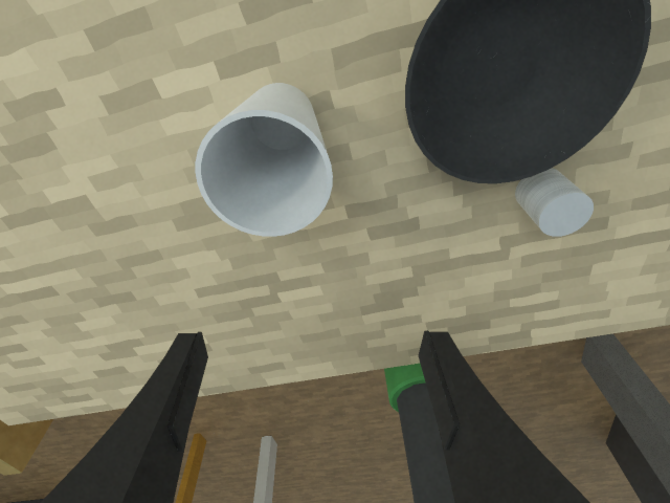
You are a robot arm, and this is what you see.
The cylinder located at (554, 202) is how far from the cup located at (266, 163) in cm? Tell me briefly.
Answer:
About 21.3 cm apart.
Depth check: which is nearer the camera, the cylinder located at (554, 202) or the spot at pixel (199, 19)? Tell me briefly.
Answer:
The spot at pixel (199, 19), by the look of it.
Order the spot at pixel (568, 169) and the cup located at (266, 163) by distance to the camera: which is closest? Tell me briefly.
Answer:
The closer one is the cup located at (266, 163).
